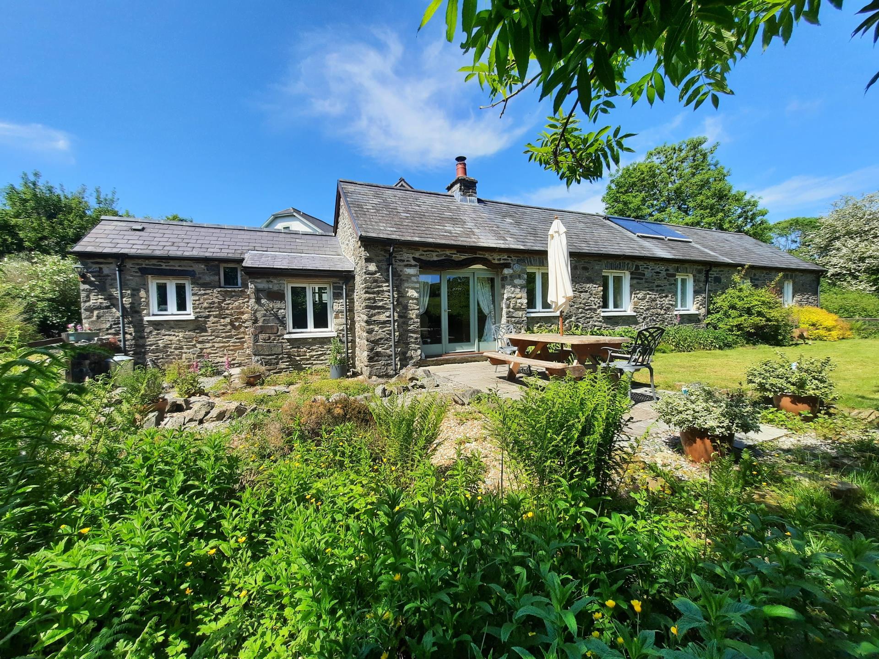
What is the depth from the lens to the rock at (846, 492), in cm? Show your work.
Edge pixels: (829, 488), (863, 495)
Physical span across the line of sight ~ 27.2 cm
Span in pixels = sqrt((863 - 829)**2 + (495 - 488)**2) = 35 px
Focal length ~ 330 px
Distance = focal length * physical span / span in pixels = 330 * 27.2 / 35 = 256.5 cm
